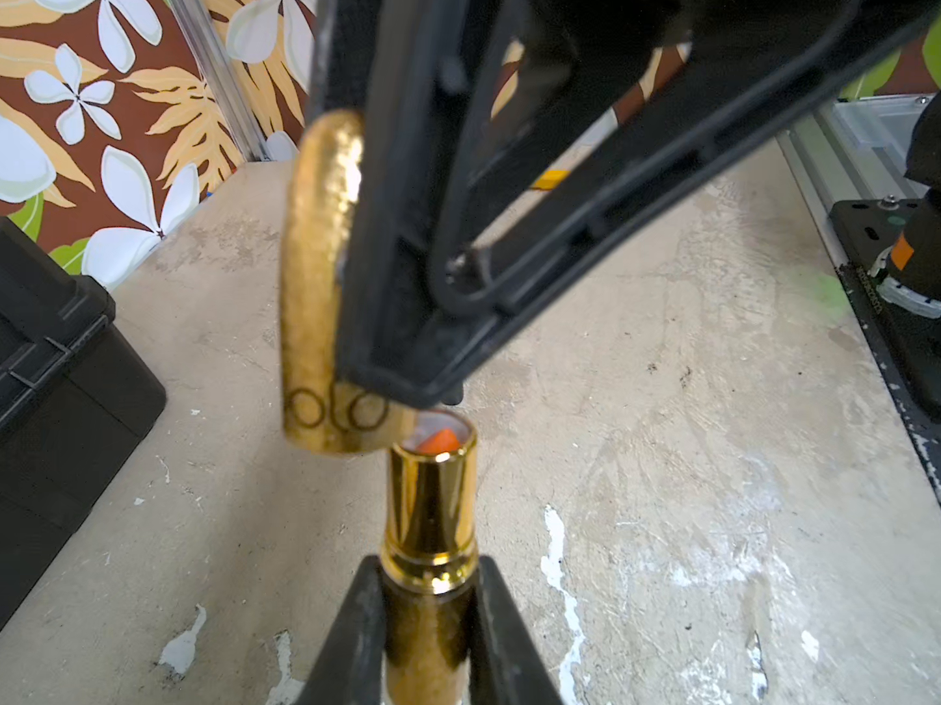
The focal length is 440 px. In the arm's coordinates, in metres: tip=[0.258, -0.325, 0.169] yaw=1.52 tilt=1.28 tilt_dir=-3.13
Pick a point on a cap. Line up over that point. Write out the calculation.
Cap: pixel (315, 275)
Where the gripper would land: (432, 581)
Error right in the picture ≈ 0.001 m
Error up in the picture ≈ 0.008 m
Picture right, in the arm's axes = (cos(yaw), sin(yaw)) = (cos(1.52), sin(1.52)) = (0.051, 0.999)
Picture up, in the arm's axes = (-sin(yaw), cos(yaw)) = (-0.999, 0.051)
Move = error right × picture right + error up × picture up = 0.001 × (0.051, 0.999) + 0.008 × (-0.999, 0.051) = (-0.008, 0.001) m
Goal = tip + move = (0.258, -0.325) + (-0.008, 0.001) = (0.250, -0.324) m
Length of the move = √((-0.008)² + 0.001²) = 0.008 m
Lined up already (within 0.02 m)? 0.008 < 0.02, so yes
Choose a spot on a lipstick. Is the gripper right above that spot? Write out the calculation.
Lipstick: pixel (430, 512)
Where the gripper would land: (432, 581)
Error right in the picture ≈ 0.005 m
Error up in the picture ≈ 0.000 m
Picture right, in the arm's axes = (cos(yaw), sin(yaw)) = (cos(1.52), sin(1.52)) = (0.051, 0.999)
Picture up, in the arm's axes = (-sin(yaw), cos(yaw)) = (-0.999, 0.051)
Move = error right × picture right + error up × picture up = 0.005 × (0.051, 0.999) + 0.000 × (-0.999, 0.051) = (0.000, 0.005) m
Goal = tip + move = (0.258, -0.325) + (0.000, 0.005) = (0.258, -0.320) m
Length of the move = √(0.000² + 0.005²) = 0.005 m
Lined up (within 0.02 m)? 0.005 < 0.02, so yes
